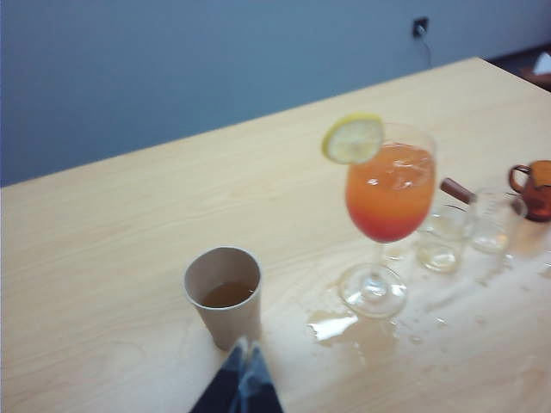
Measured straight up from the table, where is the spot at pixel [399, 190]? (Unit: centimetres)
17.6 cm

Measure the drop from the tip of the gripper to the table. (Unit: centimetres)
29.3 cm

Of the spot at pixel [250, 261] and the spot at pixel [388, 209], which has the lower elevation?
the spot at pixel [250, 261]

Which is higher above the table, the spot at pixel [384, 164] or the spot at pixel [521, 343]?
the spot at pixel [384, 164]

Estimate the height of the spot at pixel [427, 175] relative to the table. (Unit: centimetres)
17.9 cm

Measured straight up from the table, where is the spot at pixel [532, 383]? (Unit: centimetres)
0.0 cm

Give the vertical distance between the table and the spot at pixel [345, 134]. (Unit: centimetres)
21.3 cm

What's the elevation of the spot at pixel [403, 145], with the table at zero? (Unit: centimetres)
18.9 cm

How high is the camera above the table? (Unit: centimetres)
38.5 cm

